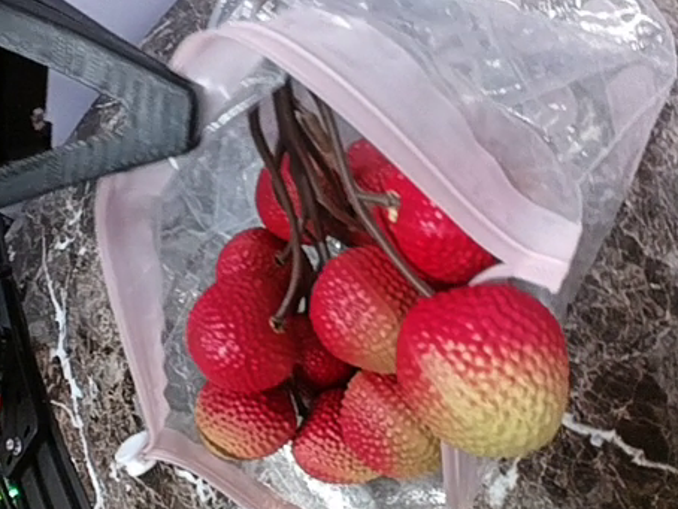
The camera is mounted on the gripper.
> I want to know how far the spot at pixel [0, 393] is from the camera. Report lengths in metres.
0.34
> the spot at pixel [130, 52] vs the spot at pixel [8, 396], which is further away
spot at pixel [8, 396]
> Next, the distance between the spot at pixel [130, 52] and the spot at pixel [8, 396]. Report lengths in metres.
0.36
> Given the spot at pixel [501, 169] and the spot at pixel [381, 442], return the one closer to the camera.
spot at pixel [501, 169]
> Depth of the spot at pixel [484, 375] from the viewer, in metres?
0.09
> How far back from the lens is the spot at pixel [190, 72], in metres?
0.10
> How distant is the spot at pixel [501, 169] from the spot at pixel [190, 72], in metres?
0.07
